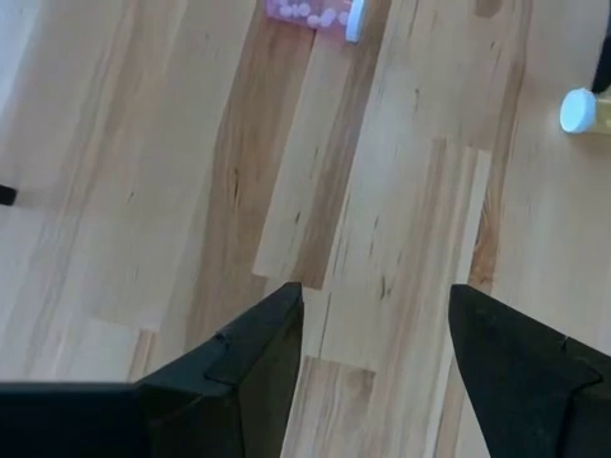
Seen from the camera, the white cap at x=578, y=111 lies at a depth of twenty-five centimetres.
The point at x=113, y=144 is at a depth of twenty-eight centimetres.
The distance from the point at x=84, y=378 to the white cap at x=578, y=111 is thirty-five centimetres.
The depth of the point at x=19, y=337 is twenty-six centimetres.
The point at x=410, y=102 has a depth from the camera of twenty-seven centimetres.
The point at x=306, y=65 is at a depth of twenty-seven centimetres.
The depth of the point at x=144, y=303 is twenty-six centimetres.
